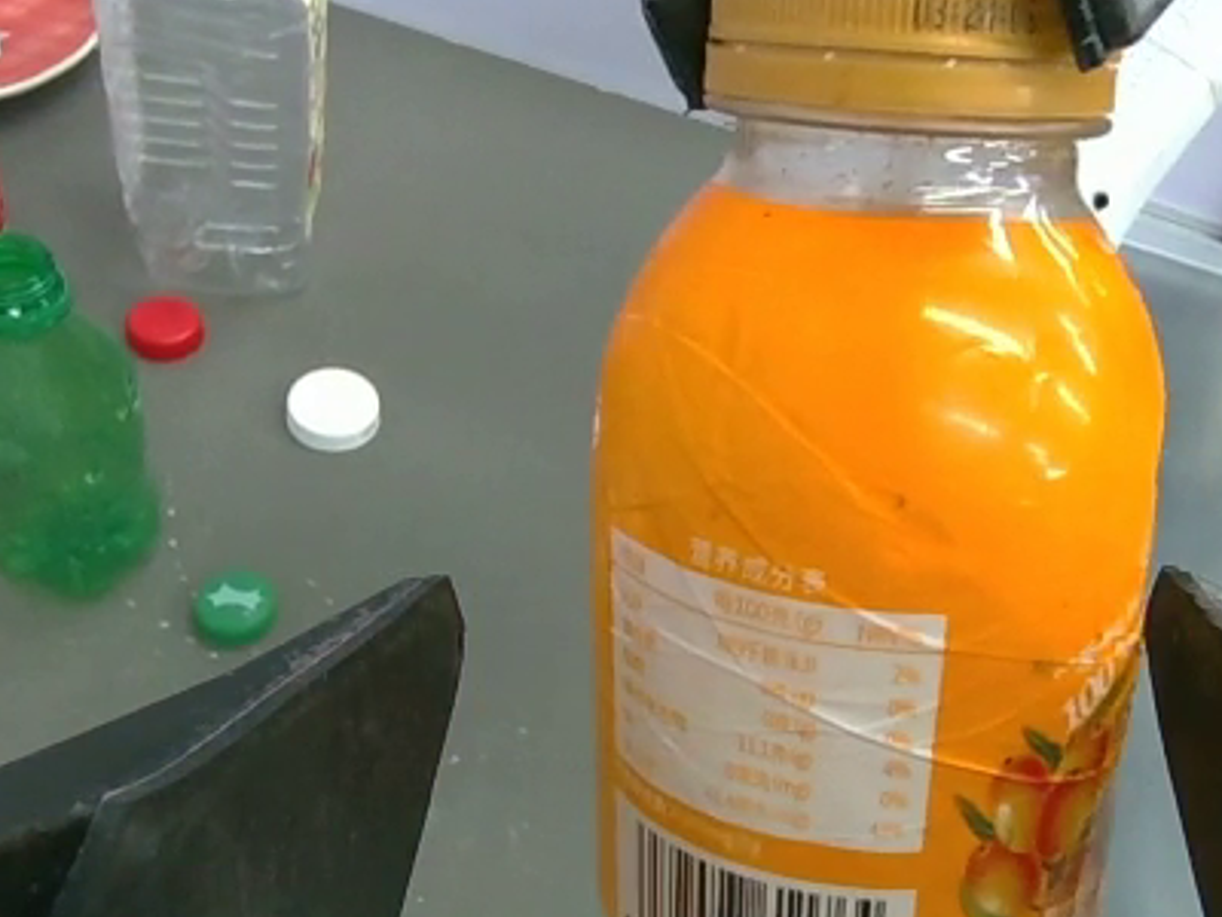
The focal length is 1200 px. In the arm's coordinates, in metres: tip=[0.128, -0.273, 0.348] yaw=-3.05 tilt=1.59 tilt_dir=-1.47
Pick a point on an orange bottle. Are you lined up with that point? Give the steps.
Orange bottle: at (884, 401)
Going straight down, the gripper lands at: (796, 605)
Gap right in the picture ≈ -0.006 m (measured parallel to the ground, though from here the point appears right of the landing spot)
Gap up in the picture ≈ -0.014 m (measured parallel to the ground, though from here the point appears above the landing spot)
Picture right, in the arm's axes = (cos(yaw), sin(yaw)) = (cos(-3.05), sin(-3.05)) = (-0.996, -0.091)
Picture up, in the arm's axes = (-sin(yaw), cos(yaw)) = (0.091, -0.996)
Move = gap right * picture right + gap up * picture up = -0.006 * (-0.996, -0.091) + (-0.014) * (0.091, -0.996) = (0.005, 0.014) m
New position = tip + move = (0.128, -0.273) + (0.005, 0.014) = (0.133, -0.259) m
Distance to move = sqrt(0.005^2 + 0.014^2) = 0.015 m
Lined up (within 0.02 m)? 0.015 < 0.02, so yes
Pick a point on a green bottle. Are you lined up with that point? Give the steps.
Green bottle: at (35, 401)
Going straight down, the gripper lands at: (796, 605)
Gap right in the picture ≈ -0.200 m
Gap up in the picture ≈ 0.176 m
Picture right, in the arm's axes = (cos(yaw), sin(yaw)) = (cos(-3.05), sin(-3.05)) = (-0.996, -0.091)
Picture up, in the arm's axes = (-sin(yaw), cos(yaw)) = (0.091, -0.996)
Move = gap right * picture right + gap up * picture up = -0.200 * (-0.996, -0.091) + 0.176 * (0.091, -0.996) = (0.215, -0.157) m
New position = tip + move = (0.128, -0.273) + (0.215, -0.157) = (0.343, -0.430) m
Distance to move = sqrt(0.215^2 + (-0.157)^2) = 0.266 m
Lined up (within 0.02 m)? 0.266 >= 0.02, so no
